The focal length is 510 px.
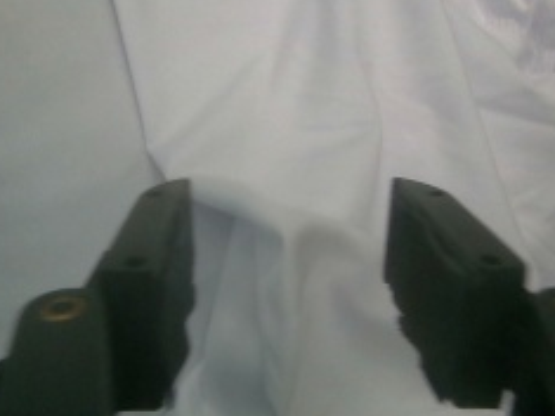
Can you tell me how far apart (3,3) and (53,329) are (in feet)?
0.499

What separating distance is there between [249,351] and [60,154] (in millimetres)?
87

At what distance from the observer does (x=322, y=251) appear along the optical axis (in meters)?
0.174

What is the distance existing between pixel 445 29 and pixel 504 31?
2.8 centimetres

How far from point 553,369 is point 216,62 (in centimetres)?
15.4

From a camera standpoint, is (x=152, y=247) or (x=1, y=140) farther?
(x=1, y=140)

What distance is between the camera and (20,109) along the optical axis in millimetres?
161

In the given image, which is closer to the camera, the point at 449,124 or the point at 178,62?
the point at 178,62

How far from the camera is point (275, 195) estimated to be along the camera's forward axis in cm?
17.5

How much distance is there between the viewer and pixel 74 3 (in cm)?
17.7

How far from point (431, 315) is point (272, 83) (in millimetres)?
128

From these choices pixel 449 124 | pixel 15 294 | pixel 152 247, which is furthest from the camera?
pixel 449 124

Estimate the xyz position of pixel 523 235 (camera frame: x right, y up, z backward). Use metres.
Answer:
(0.094, -0.010, -0.205)

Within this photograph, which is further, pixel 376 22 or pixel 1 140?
pixel 376 22

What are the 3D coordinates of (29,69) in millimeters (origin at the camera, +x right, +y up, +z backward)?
(-84, 47, -165)

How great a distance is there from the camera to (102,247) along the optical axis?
0.516ft

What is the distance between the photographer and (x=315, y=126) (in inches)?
7.45

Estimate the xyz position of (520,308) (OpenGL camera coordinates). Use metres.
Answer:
(0.034, -0.014, -0.075)

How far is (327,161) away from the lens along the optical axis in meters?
0.185

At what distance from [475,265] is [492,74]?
17.5 centimetres

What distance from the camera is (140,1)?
18.5 centimetres

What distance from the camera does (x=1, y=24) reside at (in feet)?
0.547

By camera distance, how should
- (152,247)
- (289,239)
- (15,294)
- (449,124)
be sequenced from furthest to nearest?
1. (449,124)
2. (289,239)
3. (15,294)
4. (152,247)
